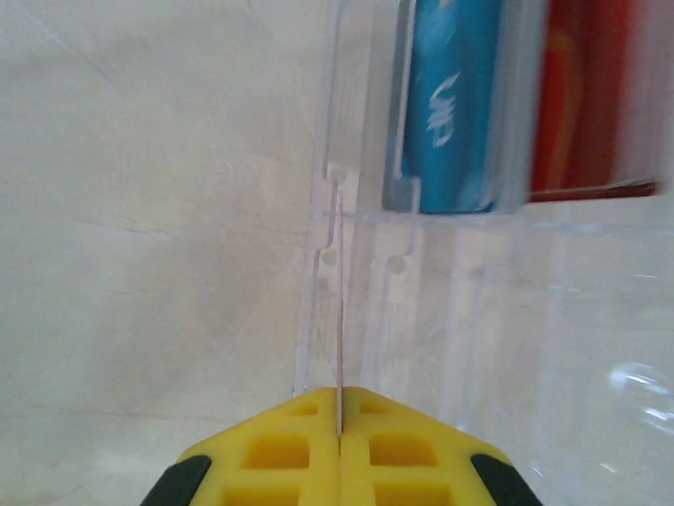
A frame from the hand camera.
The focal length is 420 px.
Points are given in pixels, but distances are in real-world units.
Next, the distance between point (423, 392) and point (191, 288).
12.0 cm
Next, the distance between point (568, 131) and point (262, 382).
15.4 cm
Next, the distance between point (486, 356) and point (422, 56).
14.1 cm
Give me the range from the camera to point (191, 288).
18.2 cm
Which is at a greater distance from the camera, point (262, 382) or point (422, 56)?
Point (262, 382)
Please report the distance between the lens and point (568, 131).
11.8 cm
